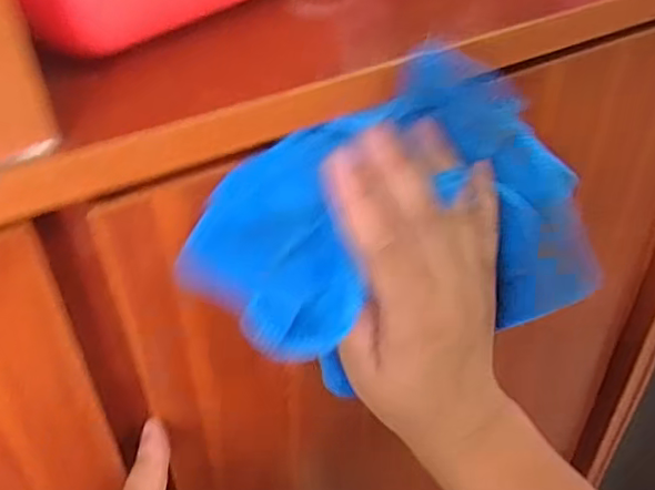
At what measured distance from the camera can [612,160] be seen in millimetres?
411

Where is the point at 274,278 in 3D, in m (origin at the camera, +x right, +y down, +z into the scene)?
(-0.021, 0.014, 0.271)

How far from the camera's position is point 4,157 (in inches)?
8.40

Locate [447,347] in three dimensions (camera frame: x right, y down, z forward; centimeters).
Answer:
(5.5, 4.7, 30.8)

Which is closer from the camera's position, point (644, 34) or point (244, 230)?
point (244, 230)

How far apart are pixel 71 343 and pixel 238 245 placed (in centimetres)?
8.3

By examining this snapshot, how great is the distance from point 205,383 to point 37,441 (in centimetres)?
8.0

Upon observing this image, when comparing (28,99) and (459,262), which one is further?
(459,262)

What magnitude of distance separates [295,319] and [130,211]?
0.262 ft

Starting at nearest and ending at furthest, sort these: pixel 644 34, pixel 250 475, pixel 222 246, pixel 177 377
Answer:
pixel 222 246
pixel 177 377
pixel 644 34
pixel 250 475

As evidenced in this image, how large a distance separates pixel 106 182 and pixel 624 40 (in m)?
0.278

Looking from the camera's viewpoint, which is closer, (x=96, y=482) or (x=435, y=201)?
(x=435, y=201)

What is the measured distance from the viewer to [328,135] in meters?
0.271

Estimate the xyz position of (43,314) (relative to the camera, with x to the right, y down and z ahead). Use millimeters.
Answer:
(-111, 27, 263)

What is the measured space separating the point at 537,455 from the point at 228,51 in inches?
9.41

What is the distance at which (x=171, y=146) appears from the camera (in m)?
0.235

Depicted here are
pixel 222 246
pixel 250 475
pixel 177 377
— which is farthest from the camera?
pixel 250 475

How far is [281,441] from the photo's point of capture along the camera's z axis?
408 mm

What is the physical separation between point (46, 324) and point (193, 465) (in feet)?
0.476

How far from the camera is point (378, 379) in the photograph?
12.65 inches

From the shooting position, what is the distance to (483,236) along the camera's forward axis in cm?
32.3

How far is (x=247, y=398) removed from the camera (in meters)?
0.364

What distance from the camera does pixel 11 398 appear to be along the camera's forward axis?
279 millimetres
